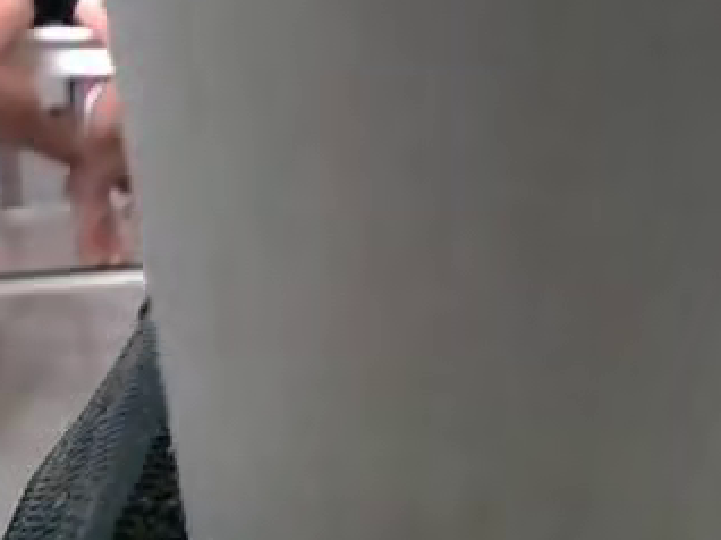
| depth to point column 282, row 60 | 5.3 cm. |
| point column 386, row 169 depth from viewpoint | 5.4 cm. |
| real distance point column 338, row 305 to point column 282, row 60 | 1.6 cm. |
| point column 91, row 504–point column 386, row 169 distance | 3.2 cm. |
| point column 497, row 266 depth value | 5.6 cm. |
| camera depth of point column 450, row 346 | 5.8 cm. |
